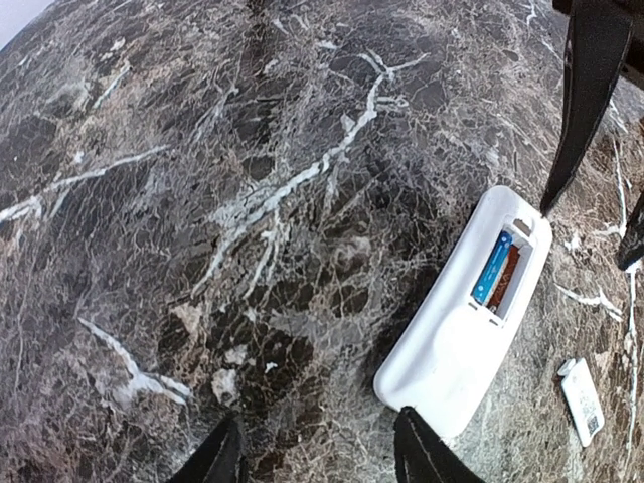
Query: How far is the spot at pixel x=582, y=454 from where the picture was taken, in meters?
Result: Around 0.137 meters.
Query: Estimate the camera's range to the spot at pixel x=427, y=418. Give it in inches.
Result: Around 5.0 inches.
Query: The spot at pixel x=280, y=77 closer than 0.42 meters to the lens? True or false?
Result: True.
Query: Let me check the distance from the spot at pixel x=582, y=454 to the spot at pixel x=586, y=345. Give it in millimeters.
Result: Around 69 millimeters.
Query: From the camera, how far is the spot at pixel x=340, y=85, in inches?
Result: Around 8.1 inches.
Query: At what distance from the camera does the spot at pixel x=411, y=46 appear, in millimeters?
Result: Around 227 millimeters.
